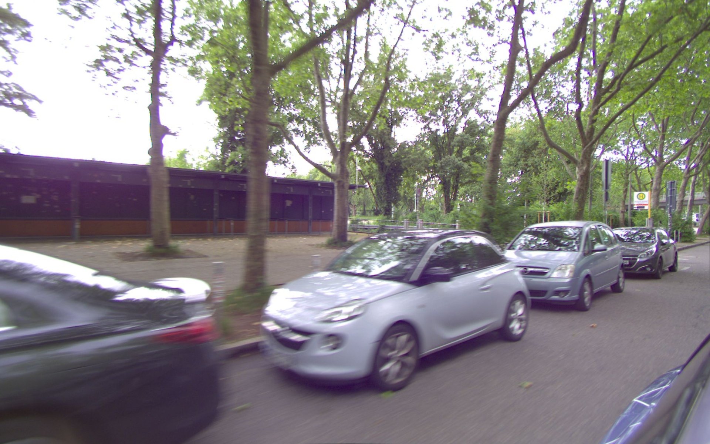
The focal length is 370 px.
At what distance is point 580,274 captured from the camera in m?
6.34

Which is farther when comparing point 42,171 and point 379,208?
point 379,208

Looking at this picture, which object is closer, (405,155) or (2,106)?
(2,106)

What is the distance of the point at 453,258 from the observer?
4821 millimetres

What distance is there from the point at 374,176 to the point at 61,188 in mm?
29521

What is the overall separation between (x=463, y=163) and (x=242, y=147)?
19.6m

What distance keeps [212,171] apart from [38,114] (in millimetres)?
10598

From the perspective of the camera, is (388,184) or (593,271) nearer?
(593,271)

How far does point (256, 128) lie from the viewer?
575cm

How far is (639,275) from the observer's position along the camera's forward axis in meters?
10.7

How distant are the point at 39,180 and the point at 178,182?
550 cm

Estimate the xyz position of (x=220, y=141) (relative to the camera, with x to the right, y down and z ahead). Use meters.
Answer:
(-10.29, -5.83, 29.00)

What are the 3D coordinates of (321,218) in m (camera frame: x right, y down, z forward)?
(-1.72, 0.04, 22.31)

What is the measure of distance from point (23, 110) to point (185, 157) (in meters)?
11.7

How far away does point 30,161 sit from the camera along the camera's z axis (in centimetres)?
1473

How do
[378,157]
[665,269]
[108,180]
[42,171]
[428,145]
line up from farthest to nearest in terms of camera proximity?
[378,157], [428,145], [108,180], [42,171], [665,269]

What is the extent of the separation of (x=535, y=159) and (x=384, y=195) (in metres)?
24.1

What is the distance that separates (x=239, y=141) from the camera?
1192 inches

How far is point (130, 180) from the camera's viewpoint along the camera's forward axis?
17.0 meters

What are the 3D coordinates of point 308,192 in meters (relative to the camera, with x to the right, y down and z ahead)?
(-2.65, -1.50, 23.18)

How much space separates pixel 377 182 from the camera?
1542 inches

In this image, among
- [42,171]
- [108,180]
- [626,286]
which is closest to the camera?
[626,286]

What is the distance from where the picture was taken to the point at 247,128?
19.1 feet
